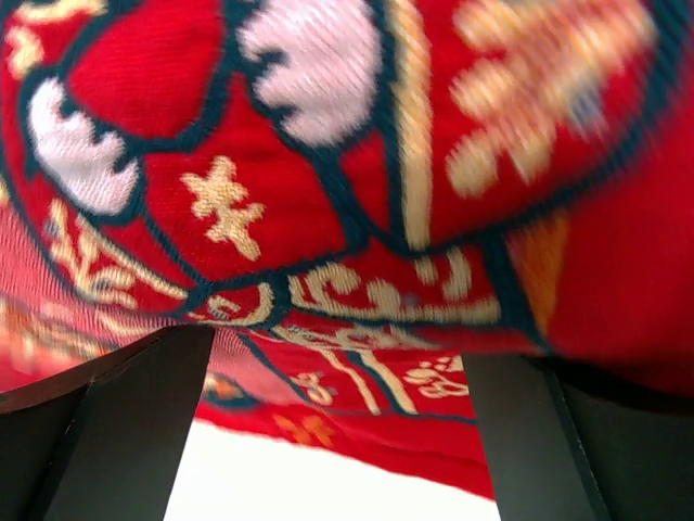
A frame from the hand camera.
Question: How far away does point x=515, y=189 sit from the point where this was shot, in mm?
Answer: The depth is 71 millimetres.

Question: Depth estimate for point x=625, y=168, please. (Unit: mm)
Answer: The camera is 67 millimetres from point x=625, y=168.

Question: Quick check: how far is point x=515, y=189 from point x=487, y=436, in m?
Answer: roughly 0.080 metres

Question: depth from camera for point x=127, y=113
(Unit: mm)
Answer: Point x=127, y=113 sits about 79 millimetres away.

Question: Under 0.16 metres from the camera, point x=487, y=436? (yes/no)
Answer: yes

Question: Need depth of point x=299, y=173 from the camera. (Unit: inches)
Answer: 3.1 inches, roughly.

